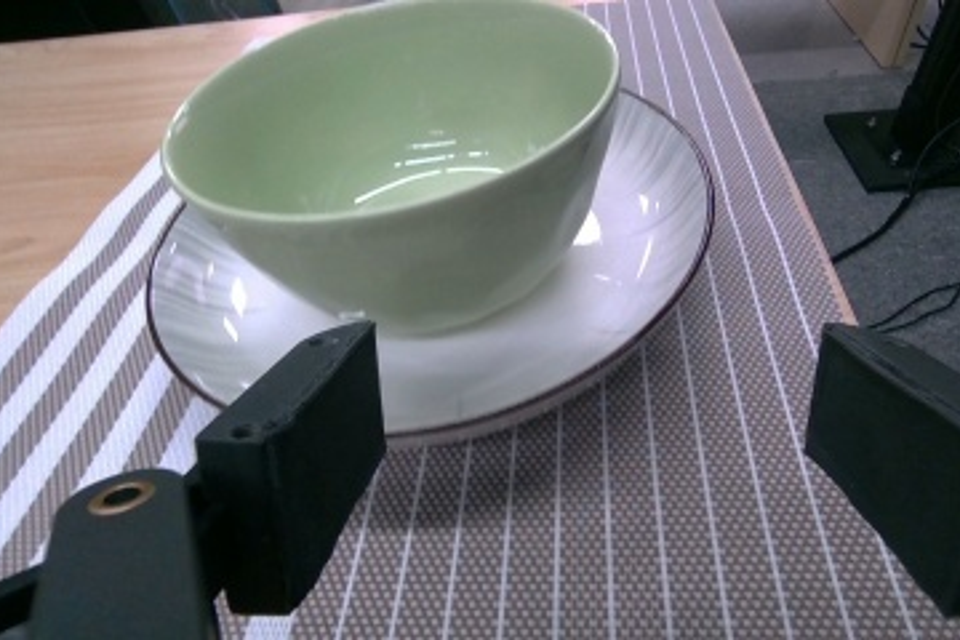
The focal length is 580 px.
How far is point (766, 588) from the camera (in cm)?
13.2
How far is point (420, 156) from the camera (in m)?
0.216
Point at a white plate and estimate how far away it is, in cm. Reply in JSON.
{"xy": [473, 380], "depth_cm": 17.1}
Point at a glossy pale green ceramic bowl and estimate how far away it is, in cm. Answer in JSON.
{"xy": [382, 153], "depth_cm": 21.2}
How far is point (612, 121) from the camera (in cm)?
14.8
